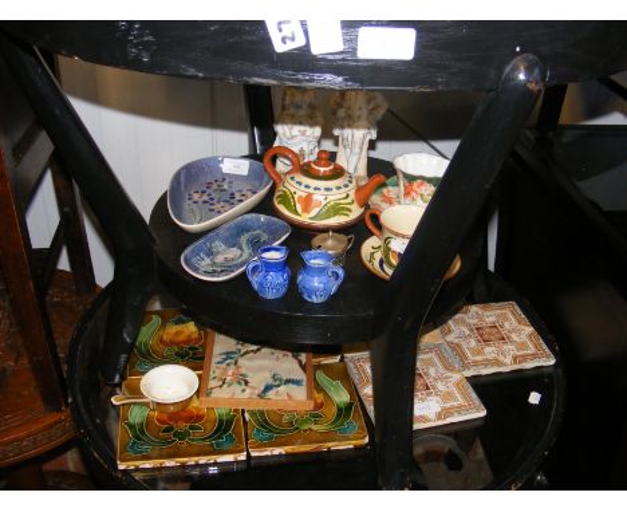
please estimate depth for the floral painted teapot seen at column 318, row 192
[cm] 184.6 cm
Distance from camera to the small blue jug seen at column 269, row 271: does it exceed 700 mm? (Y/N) Y
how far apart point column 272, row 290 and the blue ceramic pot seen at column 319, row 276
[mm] 73 mm
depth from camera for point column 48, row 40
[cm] 151.3 cm
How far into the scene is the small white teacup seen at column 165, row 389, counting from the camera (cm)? 187.4 cm
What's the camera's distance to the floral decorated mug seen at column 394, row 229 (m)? 1.746 m
